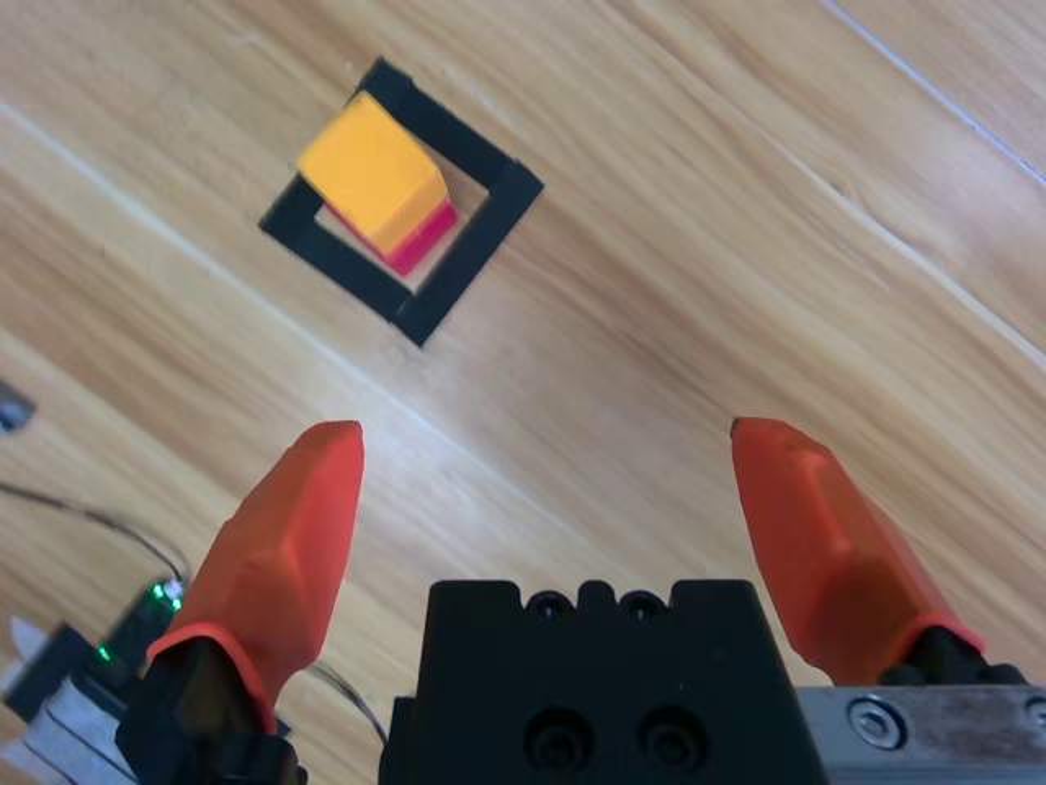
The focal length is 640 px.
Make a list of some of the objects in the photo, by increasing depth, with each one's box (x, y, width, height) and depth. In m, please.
orange block: [299, 92, 149, 163]; 0.238 m
red block: [327, 200, 131, 76]; 0.296 m
black square frame: [260, 57, 283, 290]; 0.317 m

